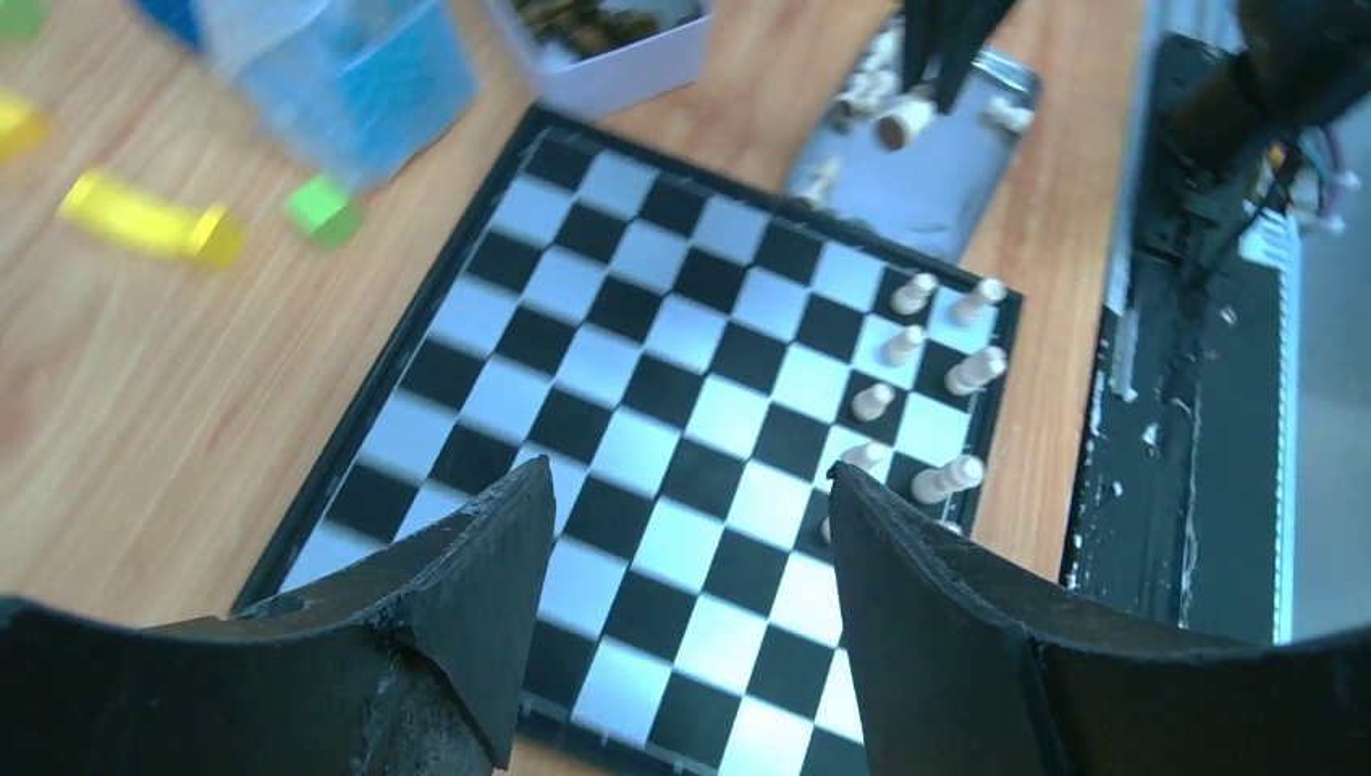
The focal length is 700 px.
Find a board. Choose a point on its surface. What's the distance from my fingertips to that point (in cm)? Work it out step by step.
Where the fingertips would meet: at (691, 476), depth ≈ 14.9 cm
Board: at (649, 322), depth ≈ 37.9 cm
Forward = object depth - fingertip depth = 37.9 - 14.9 = 23.0 cm
Right of the fingertips ≈ -2.5 cm
Down from the fingertips ≈ -5.6 cm
Distance = √(forward² + right² + down²) = √(23.0² + (-2.5)² + (-5.6)²) = 23.8 cm
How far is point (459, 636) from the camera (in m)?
0.089
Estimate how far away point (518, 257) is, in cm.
38.2
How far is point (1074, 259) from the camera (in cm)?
45.4
